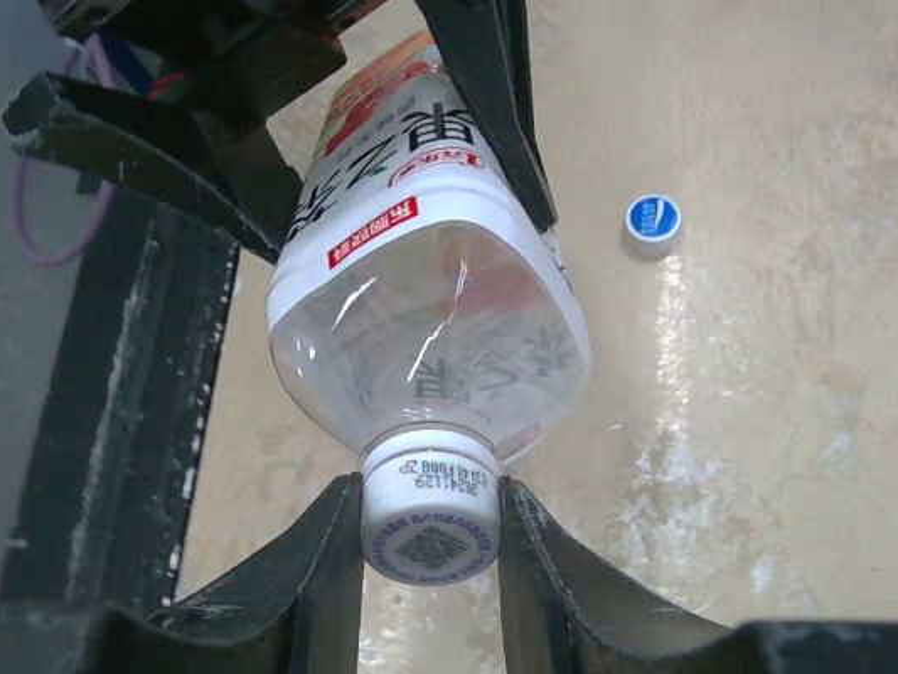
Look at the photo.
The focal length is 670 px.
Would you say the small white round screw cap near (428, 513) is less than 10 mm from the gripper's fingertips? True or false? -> false
